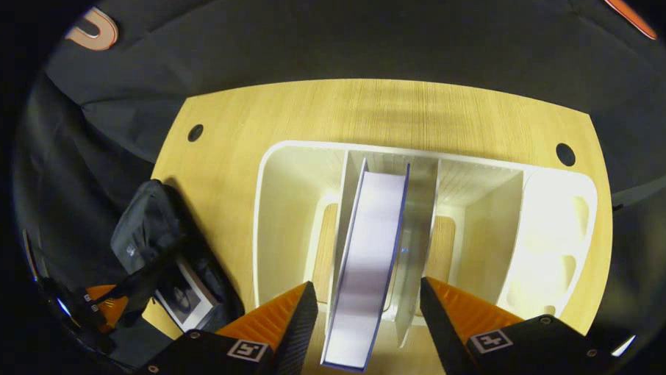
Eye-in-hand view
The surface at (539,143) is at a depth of 30 centimetres.
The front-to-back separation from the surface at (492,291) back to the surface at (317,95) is 28 centimetres.
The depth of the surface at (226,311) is 34 centimetres.
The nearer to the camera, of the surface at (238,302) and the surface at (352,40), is the surface at (352,40).
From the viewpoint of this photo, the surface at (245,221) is 41 centimetres away.
